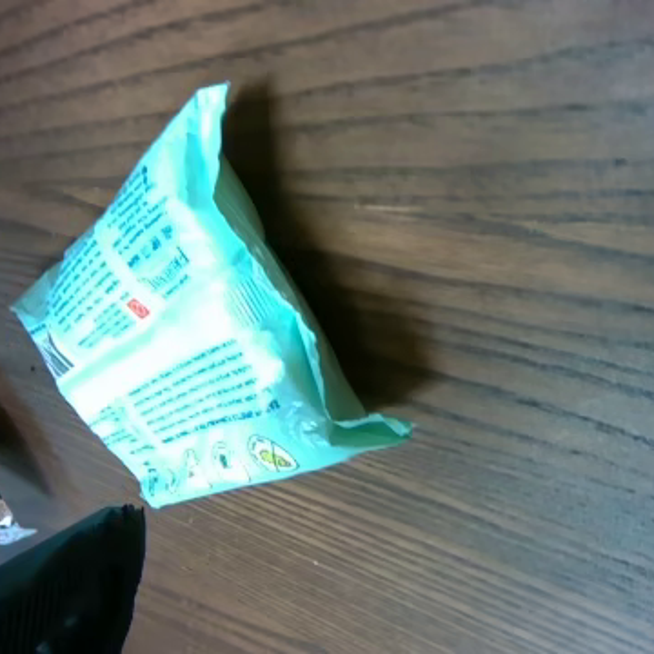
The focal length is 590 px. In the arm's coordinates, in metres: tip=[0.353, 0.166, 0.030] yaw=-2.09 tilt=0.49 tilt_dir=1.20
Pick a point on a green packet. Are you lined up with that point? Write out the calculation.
Green packet: pixel (168, 320)
Spot straight below the gripper: (494, 413)
Offset right in the picture ≈ -0.068 m
Offset up in the picture ≈ 0.015 m
Picture right, in the arm's axes = (cos(yaw), sin(yaw)) = (cos(-2.09), sin(-2.09)) = (-0.496, -0.868)
Picture up, in the arm's axes = (-sin(yaw), cos(yaw)) = (0.868, -0.496)
Move = offset right × picture right + offset up × picture up = -0.068 × (-0.496, -0.868) + 0.015 × (0.868, -0.496) = (0.047, 0.052) m
Target = tip + move = (0.353, 0.166) + (0.047, 0.052) = (0.400, 0.218) m
Distance to move = √(0.047² + 0.052²) = 0.070 m
Lined up (within 0.02 m)? 0.070 ≥ 0.02, so no
